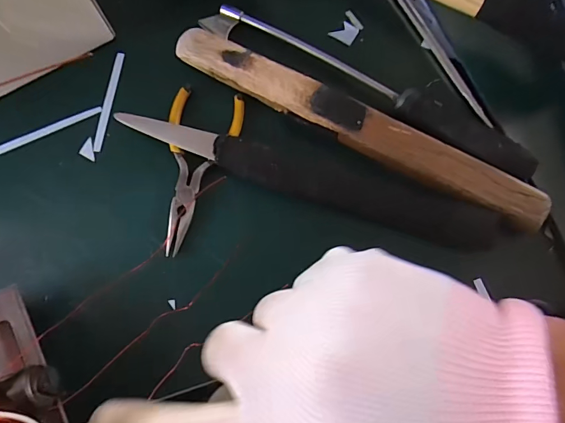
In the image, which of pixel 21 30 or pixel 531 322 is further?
pixel 21 30

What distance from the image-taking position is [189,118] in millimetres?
290

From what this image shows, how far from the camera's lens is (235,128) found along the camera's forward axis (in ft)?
0.944

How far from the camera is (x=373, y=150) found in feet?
0.886

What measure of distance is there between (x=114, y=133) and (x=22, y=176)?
7.2 cm

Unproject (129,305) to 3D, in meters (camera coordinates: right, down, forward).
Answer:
(-0.101, 0.063, 0.263)

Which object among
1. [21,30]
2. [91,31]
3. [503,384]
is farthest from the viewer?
[91,31]

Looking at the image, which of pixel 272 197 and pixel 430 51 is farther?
pixel 430 51

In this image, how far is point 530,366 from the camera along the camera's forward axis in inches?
4.99

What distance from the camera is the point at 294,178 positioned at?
0.269m

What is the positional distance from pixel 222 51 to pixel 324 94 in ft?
0.261

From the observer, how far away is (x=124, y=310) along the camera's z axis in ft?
0.859

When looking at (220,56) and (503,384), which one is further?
(220,56)

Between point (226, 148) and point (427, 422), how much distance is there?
0.206m

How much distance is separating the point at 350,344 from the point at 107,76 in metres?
0.276

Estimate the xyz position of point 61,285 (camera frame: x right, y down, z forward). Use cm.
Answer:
(-15.0, 5.0, 26.9)

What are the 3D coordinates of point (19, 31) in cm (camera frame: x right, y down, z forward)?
(-17.0, -11.7, 25.7)

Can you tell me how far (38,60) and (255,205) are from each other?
0.619ft

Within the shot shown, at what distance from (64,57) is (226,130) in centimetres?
13.3

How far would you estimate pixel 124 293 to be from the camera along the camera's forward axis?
10.45 inches

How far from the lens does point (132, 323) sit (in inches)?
10.22

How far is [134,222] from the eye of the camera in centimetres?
27.7

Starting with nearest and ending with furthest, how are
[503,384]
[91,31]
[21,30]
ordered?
[503,384]
[21,30]
[91,31]
